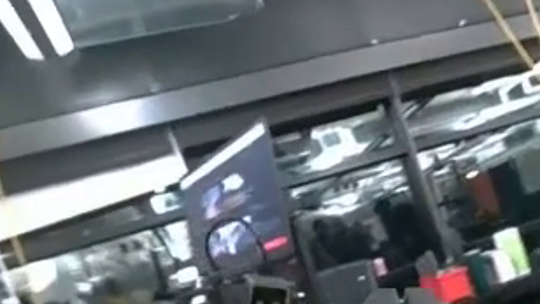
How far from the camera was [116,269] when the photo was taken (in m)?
3.368

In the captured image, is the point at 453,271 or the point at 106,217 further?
the point at 106,217

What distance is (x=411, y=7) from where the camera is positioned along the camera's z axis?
11.945ft

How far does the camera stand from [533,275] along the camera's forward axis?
2832mm

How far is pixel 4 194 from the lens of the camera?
3305 mm

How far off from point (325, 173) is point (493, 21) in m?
1.497

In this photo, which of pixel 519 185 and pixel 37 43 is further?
pixel 519 185

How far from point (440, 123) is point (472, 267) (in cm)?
108.3

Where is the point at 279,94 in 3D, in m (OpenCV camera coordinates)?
(0.069, -0.337, 3.470)

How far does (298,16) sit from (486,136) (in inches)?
55.30

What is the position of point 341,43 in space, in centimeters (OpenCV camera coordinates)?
(44.6, -66.1, 356.2)

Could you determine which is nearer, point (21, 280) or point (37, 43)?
point (37, 43)

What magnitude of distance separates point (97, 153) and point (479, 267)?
2.201m

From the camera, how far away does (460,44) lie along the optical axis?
142.01 inches

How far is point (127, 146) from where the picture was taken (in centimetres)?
339.0

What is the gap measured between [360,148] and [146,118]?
1.270 m

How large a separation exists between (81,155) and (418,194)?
1.982 m

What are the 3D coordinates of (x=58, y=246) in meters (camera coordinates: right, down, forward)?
(-1.186, 0.546, 3.358)

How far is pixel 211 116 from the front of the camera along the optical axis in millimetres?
3443

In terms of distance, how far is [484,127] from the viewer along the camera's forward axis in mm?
3583

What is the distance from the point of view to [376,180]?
348.1 cm
